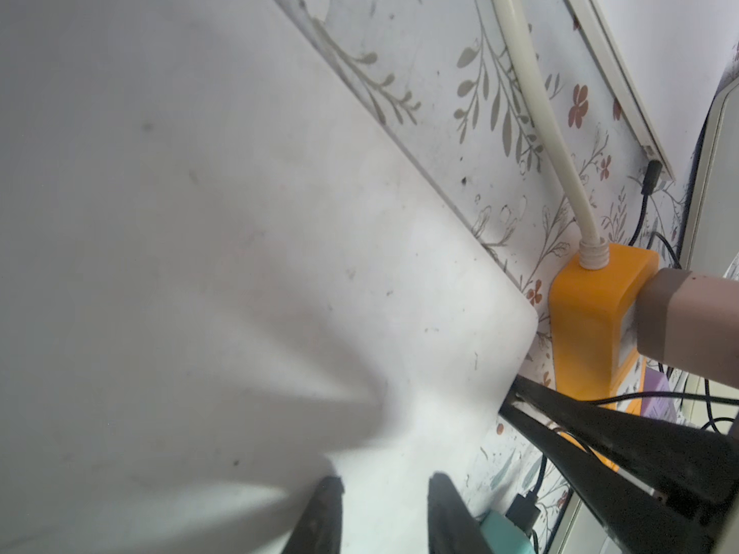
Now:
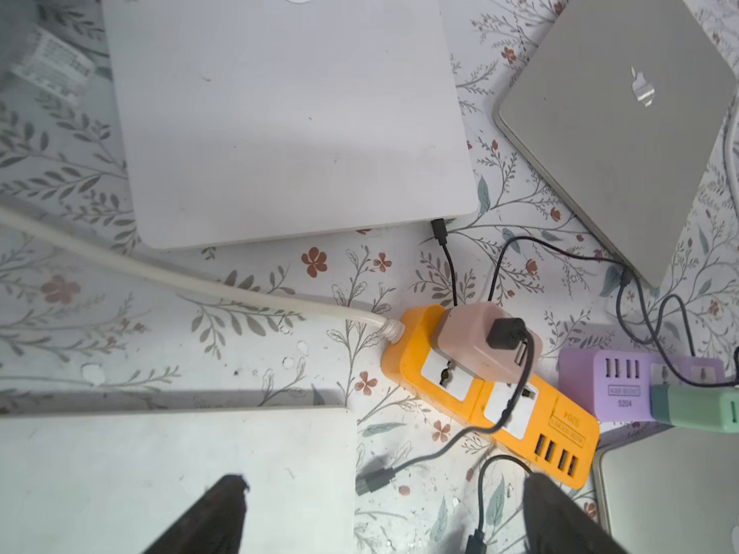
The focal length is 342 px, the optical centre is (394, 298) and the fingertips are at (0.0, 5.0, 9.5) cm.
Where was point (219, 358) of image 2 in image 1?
[460, 141]
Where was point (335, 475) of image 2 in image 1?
[496, 389]
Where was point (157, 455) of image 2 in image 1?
[382, 227]
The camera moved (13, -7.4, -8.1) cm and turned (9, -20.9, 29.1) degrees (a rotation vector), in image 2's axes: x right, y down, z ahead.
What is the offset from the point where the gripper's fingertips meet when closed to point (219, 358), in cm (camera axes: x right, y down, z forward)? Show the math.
Match in image 1: (460, 141)
Lens distortion: small
Corrected for the turn = (460, 141) rotated by (-9, 20.9, -29.1) degrees = (510, 145)
Disparity in x = 510 − 219 = 291 px
Pixels from centre = 510 − 394 = 116 px
Depth = (focal length × move right − pixels from centre × move ahead) ÷ disparity = (342 × 13 − 116 × (-8.1)) ÷ 291 = (4446 − (-939.6)) ÷ 291 = 5385.6 ÷ 291 = 18.5 cm
Right of the camera ≈ -9.5 cm
Down from the camera ≈ 3.0 cm
Offset = (right, down, depth) − fingertips = (-9.5, 3.0, 18.5) − (0.0, 5.0, 9.5) = (-9.5, -2.0, 9.0) cm
Between the fingers? no
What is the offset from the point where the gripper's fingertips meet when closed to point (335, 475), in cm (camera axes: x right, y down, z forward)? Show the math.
Match in image 1: (496, 389)
Lens distortion: small
Corrected for the turn = (496, 389) rotated by (-9, 20.9, -29.1) degrees = (722, 359)
Disparity in x = 722 − 335 = 387 px
Pixels from centre = 722 − 394 = 328 px
Depth = (focal length × move right − pixels from centre × move ahead) ÷ disparity = (342 × 13 − 328 × (-8.1)) ÷ 387 = (4446 − (-2656.8)) ÷ 387 = 7102.8 ÷ 387 = 18.4 cm
Right of the camera ≈ -3.2 cm
Down from the camera ≈ 8.9 cm
Offset = (right, down, depth) − fingertips = (-3.2, 8.9, 18.4) − (0.0, 5.0, 9.5) = (-3.2, 3.9, 8.9) cm
Between the fingers? no
